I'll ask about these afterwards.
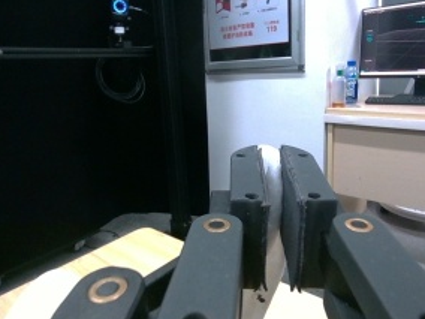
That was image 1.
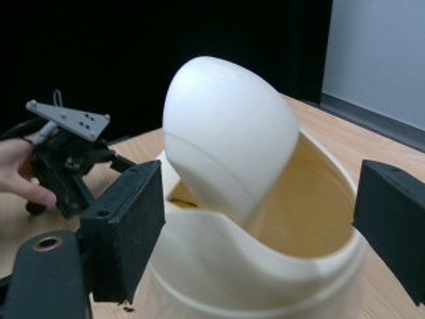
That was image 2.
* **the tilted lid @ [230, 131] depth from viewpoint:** 0.13 metres
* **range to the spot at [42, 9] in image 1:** 1.35 metres
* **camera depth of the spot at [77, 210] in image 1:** 1.62 metres
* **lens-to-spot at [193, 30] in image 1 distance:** 1.52 metres
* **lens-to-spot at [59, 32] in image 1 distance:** 1.40 metres
